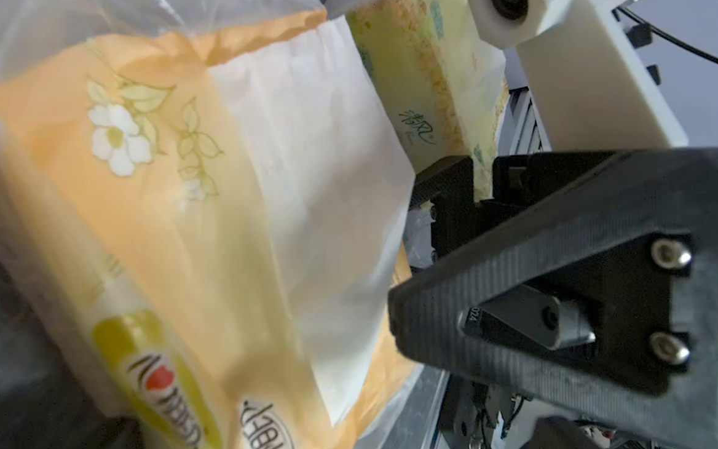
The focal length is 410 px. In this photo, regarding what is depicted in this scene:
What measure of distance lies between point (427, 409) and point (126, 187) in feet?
0.729

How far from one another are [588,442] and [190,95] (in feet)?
0.344

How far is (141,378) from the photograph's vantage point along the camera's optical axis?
0.075 m

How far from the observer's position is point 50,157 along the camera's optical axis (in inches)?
2.53

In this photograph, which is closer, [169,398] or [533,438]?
[169,398]

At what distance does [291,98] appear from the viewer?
0.108 metres

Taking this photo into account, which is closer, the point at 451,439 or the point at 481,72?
the point at 481,72

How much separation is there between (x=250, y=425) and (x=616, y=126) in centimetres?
13.6

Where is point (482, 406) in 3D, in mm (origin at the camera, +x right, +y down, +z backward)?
(81, 114, -292)

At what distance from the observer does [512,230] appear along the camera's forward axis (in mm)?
102

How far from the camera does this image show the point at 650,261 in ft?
0.312

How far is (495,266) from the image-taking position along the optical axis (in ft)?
0.322

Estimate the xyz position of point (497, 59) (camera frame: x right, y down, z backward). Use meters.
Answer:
(0.076, -0.087, -0.235)

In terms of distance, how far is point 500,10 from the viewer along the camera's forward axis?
0.136 meters

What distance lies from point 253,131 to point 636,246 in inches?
3.54

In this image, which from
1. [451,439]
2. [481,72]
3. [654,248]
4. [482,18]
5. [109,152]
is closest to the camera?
[109,152]

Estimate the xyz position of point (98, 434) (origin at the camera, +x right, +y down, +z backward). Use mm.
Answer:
(-55, 42, -86)

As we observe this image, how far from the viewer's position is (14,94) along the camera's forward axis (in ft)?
0.201

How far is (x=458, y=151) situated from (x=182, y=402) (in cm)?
16.5

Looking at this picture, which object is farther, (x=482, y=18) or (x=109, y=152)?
(x=482, y=18)

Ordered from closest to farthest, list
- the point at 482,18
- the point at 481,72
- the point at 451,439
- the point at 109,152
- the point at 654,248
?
the point at 109,152, the point at 654,248, the point at 482,18, the point at 481,72, the point at 451,439

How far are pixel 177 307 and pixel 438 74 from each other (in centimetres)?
14.6

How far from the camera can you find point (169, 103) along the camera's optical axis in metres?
0.080
